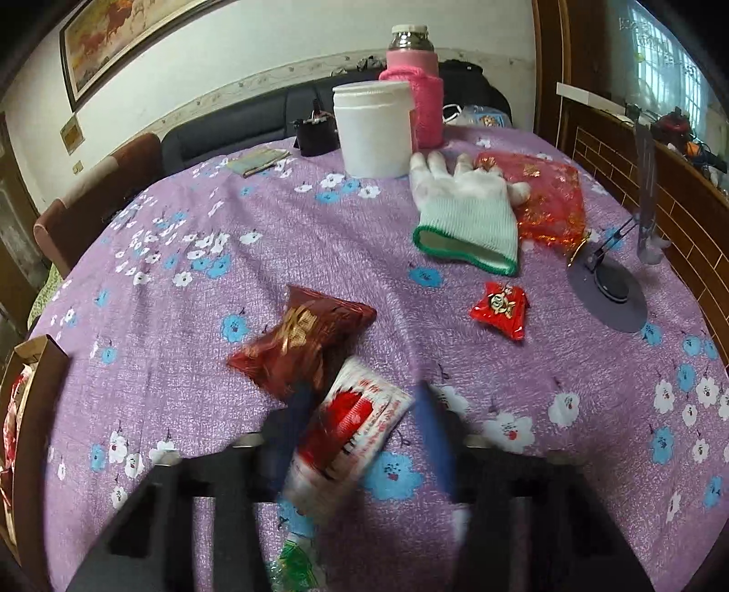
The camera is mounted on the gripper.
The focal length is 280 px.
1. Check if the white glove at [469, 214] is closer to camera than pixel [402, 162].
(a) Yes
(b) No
(a) Yes
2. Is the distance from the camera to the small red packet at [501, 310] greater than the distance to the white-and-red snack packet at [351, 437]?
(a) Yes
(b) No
(a) Yes
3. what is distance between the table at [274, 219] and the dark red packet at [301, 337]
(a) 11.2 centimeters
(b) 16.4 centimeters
(b) 16.4 centimeters
